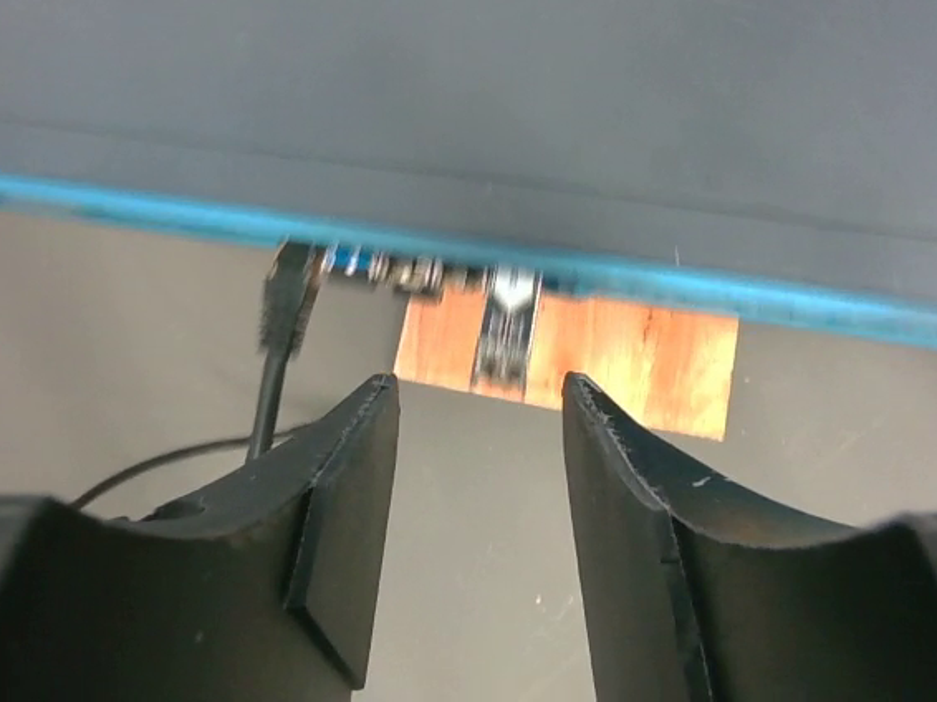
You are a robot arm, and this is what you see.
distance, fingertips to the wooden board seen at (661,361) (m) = 0.31
